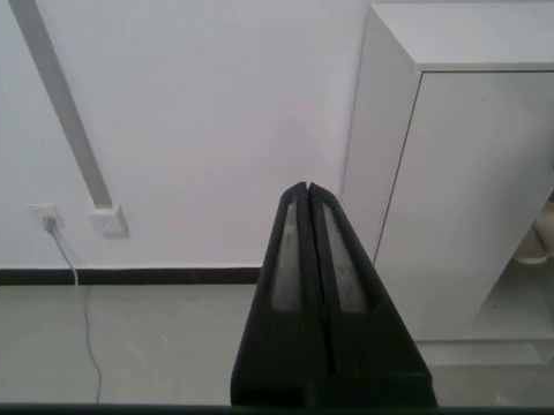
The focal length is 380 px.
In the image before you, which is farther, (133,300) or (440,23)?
(133,300)

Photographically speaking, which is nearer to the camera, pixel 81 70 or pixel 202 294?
pixel 81 70

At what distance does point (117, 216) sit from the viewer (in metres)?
1.034

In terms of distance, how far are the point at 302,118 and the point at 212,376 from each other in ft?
2.478

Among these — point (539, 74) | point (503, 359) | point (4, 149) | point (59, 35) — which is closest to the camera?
point (539, 74)

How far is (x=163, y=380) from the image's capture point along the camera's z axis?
1.061 m

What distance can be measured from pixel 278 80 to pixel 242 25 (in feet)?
0.433

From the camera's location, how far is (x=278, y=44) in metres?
0.779

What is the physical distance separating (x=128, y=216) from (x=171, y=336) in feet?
1.280

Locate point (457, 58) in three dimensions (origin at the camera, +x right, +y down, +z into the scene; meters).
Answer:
(0.236, -0.195, 0.493)

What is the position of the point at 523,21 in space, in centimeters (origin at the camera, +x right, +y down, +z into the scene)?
(40.1, -30.4, 61.3)

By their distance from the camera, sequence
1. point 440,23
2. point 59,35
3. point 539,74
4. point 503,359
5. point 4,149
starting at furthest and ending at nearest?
1. point 503,359
2. point 4,149
3. point 59,35
4. point 440,23
5. point 539,74

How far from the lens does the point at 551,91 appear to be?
1.692 ft

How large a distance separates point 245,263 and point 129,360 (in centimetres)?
44.3

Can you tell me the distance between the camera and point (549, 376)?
1077mm

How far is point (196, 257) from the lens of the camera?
47.31 inches

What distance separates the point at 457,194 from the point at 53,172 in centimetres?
94.3

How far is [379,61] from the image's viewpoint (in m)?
0.654

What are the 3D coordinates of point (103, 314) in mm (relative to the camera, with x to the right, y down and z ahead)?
(-554, 341, 1197)

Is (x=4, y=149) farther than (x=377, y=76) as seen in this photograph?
Yes

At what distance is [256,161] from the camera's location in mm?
967

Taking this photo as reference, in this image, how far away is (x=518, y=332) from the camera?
39.26 inches

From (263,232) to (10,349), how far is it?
83.6 cm
